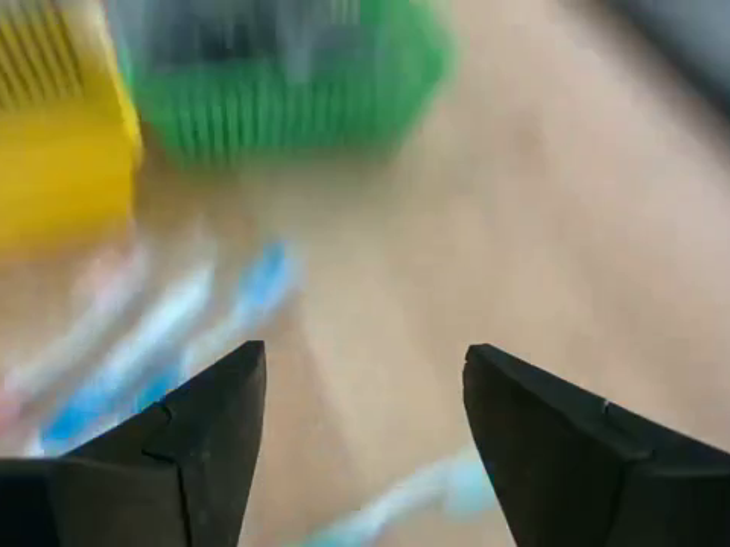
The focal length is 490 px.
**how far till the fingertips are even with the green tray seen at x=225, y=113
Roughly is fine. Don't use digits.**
One hundred thirty-one millimetres

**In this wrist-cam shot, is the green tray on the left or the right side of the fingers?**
Left

